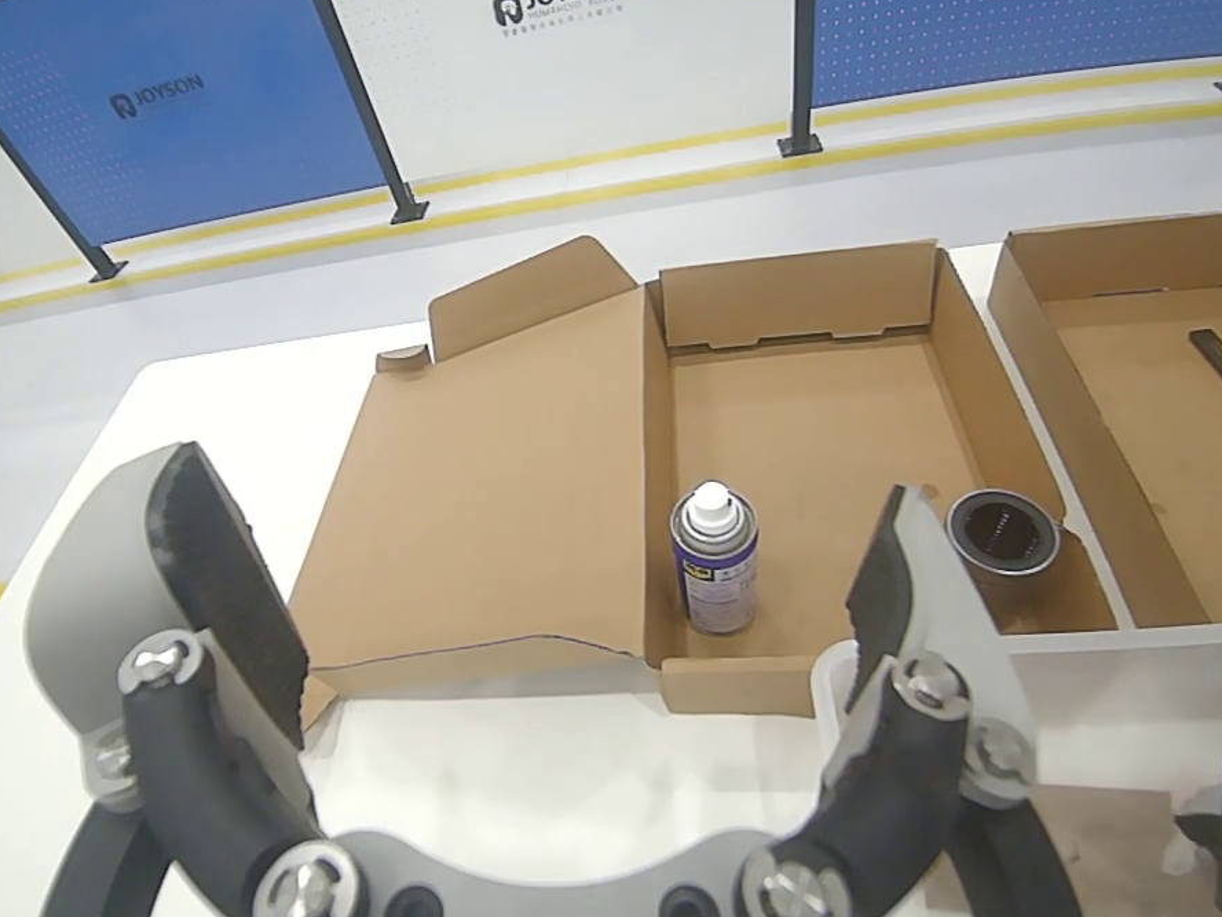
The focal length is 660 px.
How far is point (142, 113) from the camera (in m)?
2.37
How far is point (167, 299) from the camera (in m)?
2.51
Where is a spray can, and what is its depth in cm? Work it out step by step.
Pixel: (713, 528)
Opposite edges: (674, 557), (754, 557)
Span in pixels = 754 - 674 = 80 px
Physical span ≈ 4.0 cm
Depth = focal length · physical span / span in pixels = 660 · 4.0 / 80 = 33.0 cm
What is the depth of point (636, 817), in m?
0.34
